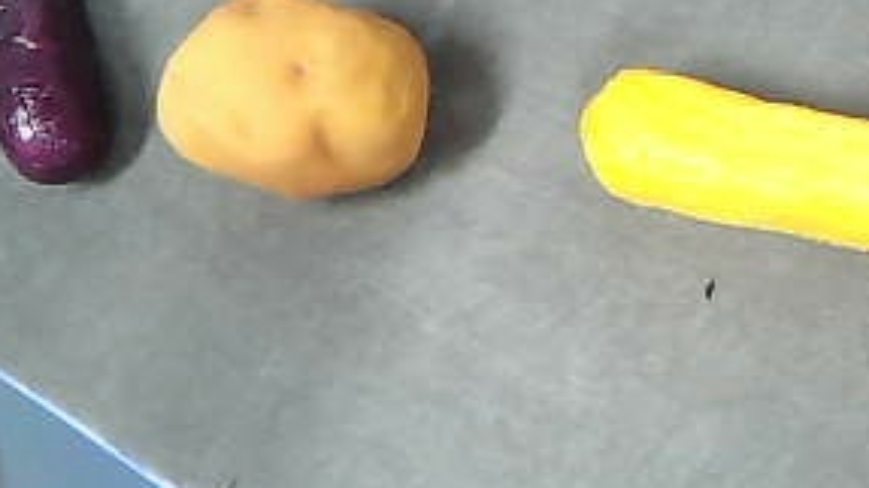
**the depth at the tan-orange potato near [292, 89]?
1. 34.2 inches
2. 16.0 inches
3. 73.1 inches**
2

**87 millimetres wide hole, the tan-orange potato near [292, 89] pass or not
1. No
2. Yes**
2

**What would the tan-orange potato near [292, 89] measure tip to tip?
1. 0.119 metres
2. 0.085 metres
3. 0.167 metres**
2

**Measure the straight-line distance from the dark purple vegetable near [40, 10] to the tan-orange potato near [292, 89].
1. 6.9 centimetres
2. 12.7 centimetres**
2

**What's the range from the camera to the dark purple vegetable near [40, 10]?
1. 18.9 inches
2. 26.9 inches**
1

